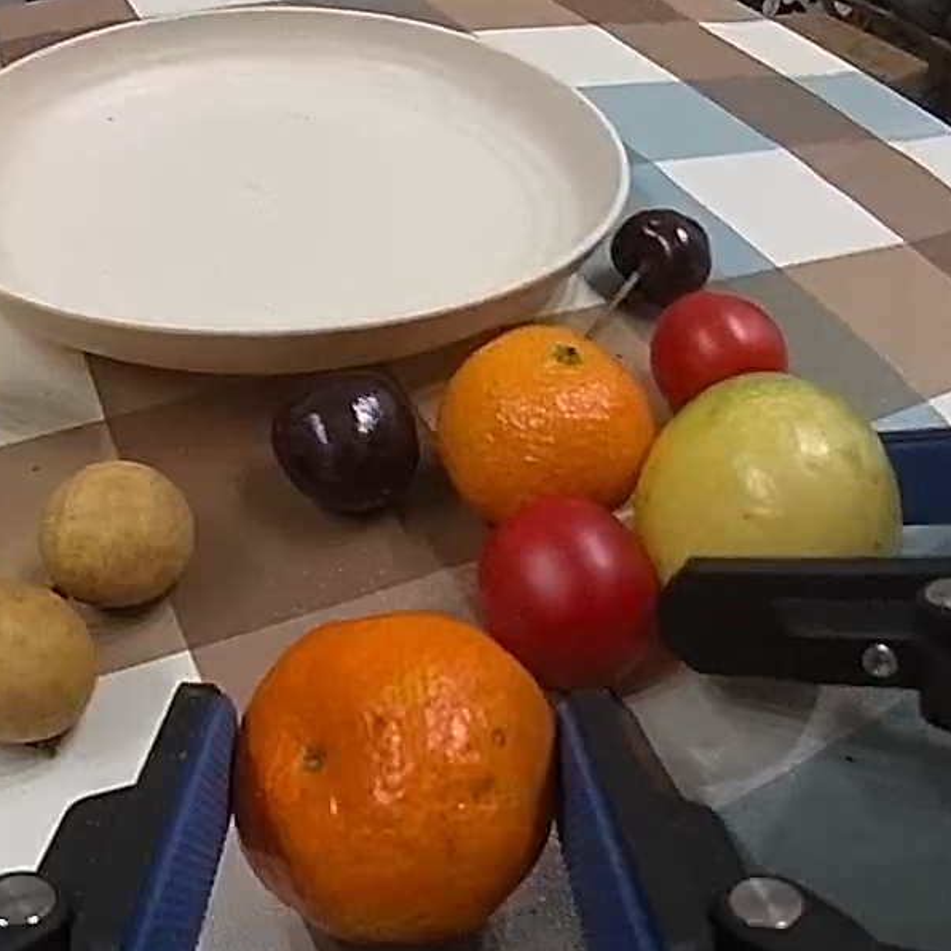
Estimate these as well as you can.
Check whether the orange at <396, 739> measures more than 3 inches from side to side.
No
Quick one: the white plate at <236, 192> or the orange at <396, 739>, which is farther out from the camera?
white plate
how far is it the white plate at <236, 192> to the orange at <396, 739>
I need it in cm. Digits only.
21
